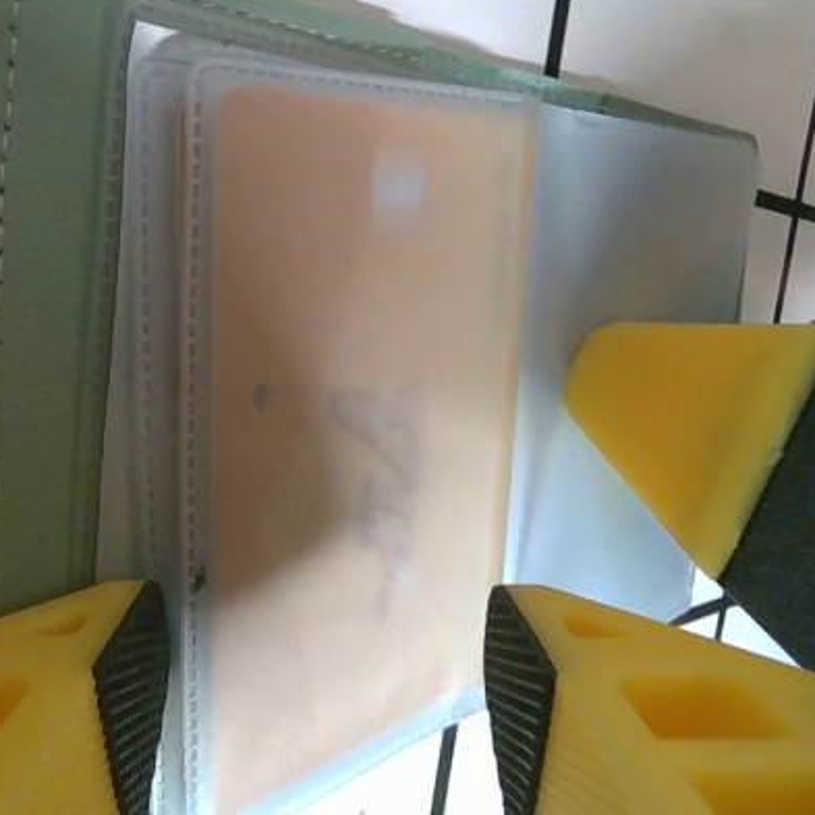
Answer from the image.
Of the grey-green wallet located at (40, 276) or the tan-orange card located at (361, 401), which would a right-moving sweep hit last? the tan-orange card
In a left-right flipped copy of this picture, which side would the tan-orange card located at (361, 401) be on relative to the grey-green wallet located at (40, 276), left or right? left
Cropping in from just one edge, from which edge, top or bottom, would the grey-green wallet located at (40, 276) survive longer than the tan-orange card located at (361, 401)? bottom
